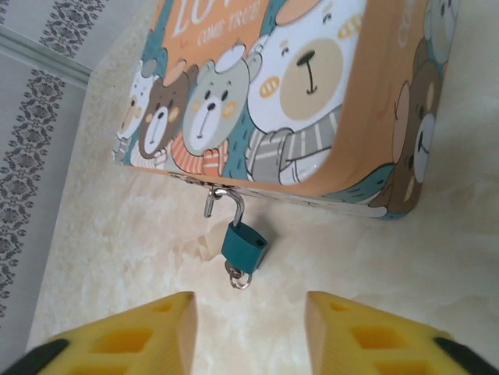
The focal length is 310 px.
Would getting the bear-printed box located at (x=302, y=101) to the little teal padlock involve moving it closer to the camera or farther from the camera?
farther

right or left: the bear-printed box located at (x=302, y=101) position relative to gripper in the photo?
right

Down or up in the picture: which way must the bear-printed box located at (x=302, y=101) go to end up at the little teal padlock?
down

